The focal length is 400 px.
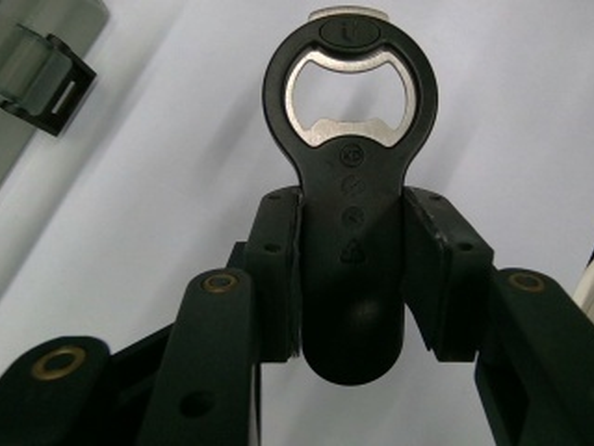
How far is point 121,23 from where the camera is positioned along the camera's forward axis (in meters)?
0.156

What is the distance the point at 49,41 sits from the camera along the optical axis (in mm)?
123

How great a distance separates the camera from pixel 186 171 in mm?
151

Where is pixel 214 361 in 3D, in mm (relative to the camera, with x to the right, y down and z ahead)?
(-11, 19, 55)

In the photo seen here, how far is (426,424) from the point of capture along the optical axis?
14.6 centimetres

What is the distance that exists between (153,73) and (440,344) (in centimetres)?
13.8

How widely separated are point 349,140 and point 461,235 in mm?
33

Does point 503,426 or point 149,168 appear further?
point 149,168

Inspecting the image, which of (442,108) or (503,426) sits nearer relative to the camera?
(503,426)

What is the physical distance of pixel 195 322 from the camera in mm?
63

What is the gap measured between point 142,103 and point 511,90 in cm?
14.5

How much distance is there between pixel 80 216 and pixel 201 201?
0.042 metres

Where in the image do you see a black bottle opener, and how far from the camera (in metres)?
(351, 190), 0.092 metres

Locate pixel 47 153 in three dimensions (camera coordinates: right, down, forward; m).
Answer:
(-0.089, -0.025, 0.150)

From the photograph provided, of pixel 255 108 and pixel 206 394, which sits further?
pixel 255 108

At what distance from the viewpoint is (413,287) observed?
0.088 metres

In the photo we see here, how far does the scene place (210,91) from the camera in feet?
0.506

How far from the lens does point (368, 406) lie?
14.6cm
